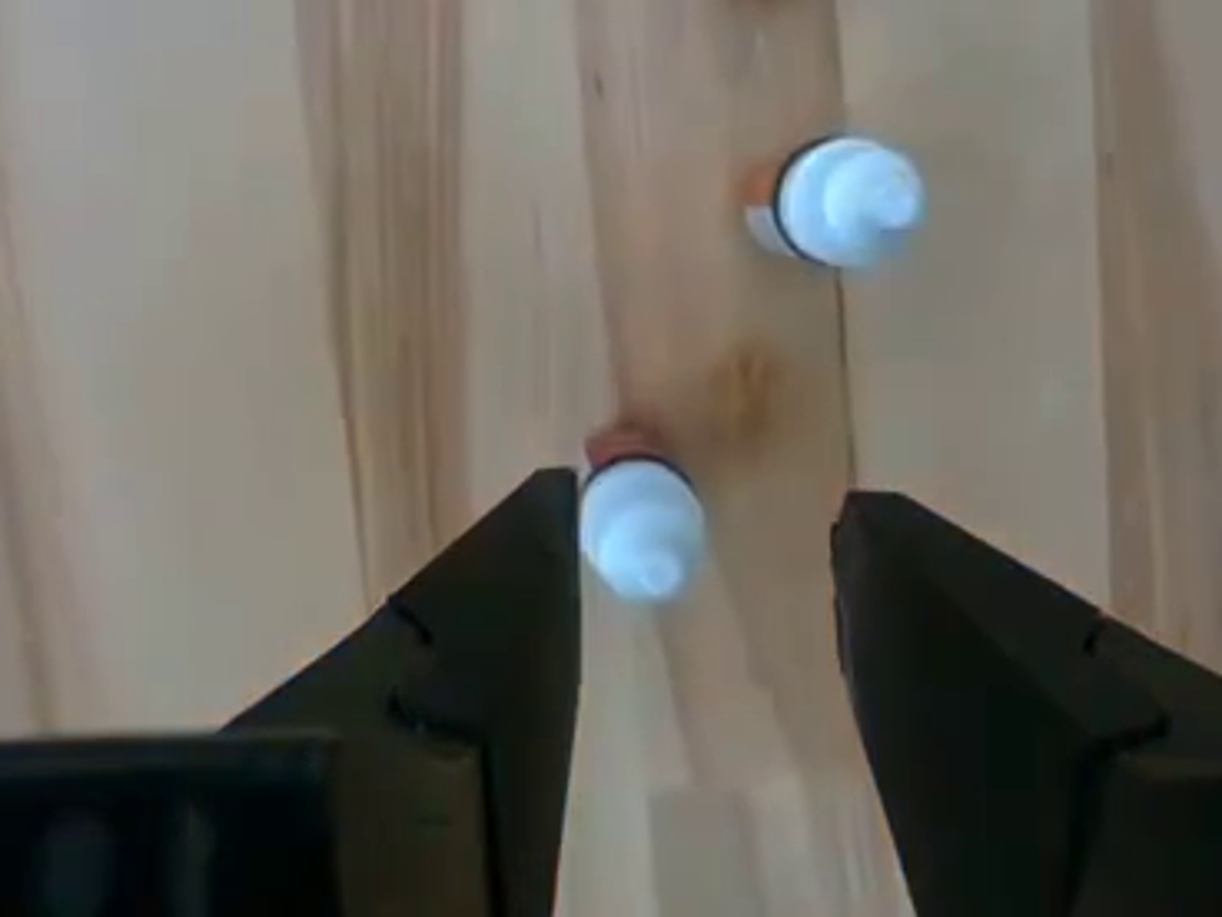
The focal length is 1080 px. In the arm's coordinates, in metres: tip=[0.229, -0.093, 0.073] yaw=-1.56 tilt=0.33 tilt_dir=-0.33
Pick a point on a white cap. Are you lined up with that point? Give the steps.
White cap: at (639, 513)
Where the gripper would land: (666, 466)
Error right in the image ≈ -0.005 m
Error up in the image ≈ -0.004 m
Image right, in the arm's axes = (cos(yaw), sin(yaw)) = (cos(-1.56), sin(-1.56)) = (0.011, -1.000)
Image up, in the arm's axes = (-sin(yaw), cos(yaw)) = (1.000, 0.011)
Move = error right × image right + error up × image up = -0.005 × (0.011, -1.000) + (-0.004) × (1.000, 0.011) = (-0.004, 0.005) m
Target = tip + move = (0.229, -0.093) + (-0.004, 0.005) = (0.225, -0.088) m
Distance to move = √((-0.004)² + 0.005²) = 0.006 m
Lined up (within 0.02 m)? 0.006 < 0.02, so yes
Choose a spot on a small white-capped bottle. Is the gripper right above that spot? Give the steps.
Small white-capped bottle: at (831, 204)
Where the gripper would land: (666, 466)
Error right in the image ≈ 0.020 m
Error up in the image ≈ 0.036 m
Image right, in the arm's axes = (cos(yaw), sin(yaw)) = (cos(-1.56), sin(-1.56)) = (0.011, -1.000)
Image up, in the arm's axes = (-sin(yaw), cos(yaw)) = (1.000, 0.011)
Move = error right × image right + error up × image up = 0.020 × (0.011, -1.000) + 0.036 × (1.000, 0.011) = (0.036, -0.020) m
Target = tip + move = (0.229, -0.093) + (0.036, -0.020) = (0.265, -0.113) m
Distance to move = √(0.036² + (-0.020)²) = 0.041 m
Lined up (within 0.02 m)? 0.041 ≥ 0.02, so no
